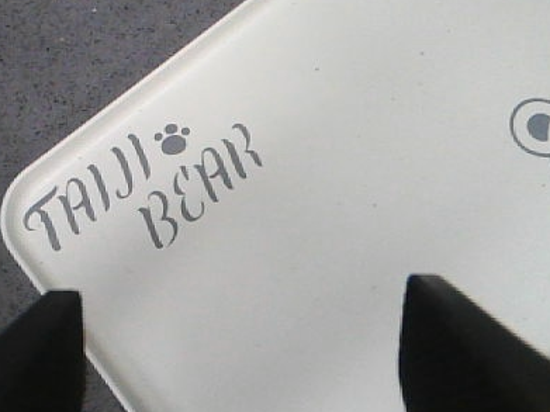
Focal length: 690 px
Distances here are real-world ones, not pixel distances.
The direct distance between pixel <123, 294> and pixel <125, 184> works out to 2.5 inches.
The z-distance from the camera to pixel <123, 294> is 14.9 inches.
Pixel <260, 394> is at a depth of 14.3 inches.
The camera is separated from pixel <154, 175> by 15.6 inches.
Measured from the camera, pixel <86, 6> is 17.0 inches away.
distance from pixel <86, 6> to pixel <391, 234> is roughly 9.4 inches
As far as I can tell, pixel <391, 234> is 15.2 inches from the camera.
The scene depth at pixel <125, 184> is 15.5 inches.
